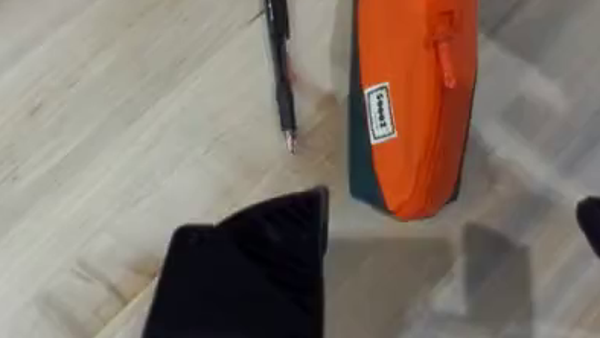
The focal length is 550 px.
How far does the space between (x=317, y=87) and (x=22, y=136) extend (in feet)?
0.683

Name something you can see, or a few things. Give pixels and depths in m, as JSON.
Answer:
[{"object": "pen", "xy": [279, 52], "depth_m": 0.403}, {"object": "bag", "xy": [410, 55], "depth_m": 0.324}]

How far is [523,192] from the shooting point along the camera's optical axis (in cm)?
38.7

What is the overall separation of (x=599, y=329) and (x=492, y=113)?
6.52 inches

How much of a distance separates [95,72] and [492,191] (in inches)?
11.67

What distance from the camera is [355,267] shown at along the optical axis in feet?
1.228

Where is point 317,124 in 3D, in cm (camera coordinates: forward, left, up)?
(39.8, -1.3, 3.2)

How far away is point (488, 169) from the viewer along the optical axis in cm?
39.1

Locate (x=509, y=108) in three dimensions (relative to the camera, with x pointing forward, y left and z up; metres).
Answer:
(0.402, -0.155, 0.044)

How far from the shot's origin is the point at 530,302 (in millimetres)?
370

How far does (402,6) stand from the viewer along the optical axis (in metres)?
0.330

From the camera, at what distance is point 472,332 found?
0.365 metres

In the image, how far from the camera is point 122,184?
15.24 inches

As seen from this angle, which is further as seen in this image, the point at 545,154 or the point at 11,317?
the point at 545,154

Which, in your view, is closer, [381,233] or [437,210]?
[437,210]

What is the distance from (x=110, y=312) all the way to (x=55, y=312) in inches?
1.36

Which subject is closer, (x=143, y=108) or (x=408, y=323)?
(x=408, y=323)

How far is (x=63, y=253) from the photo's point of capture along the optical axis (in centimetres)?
37.6
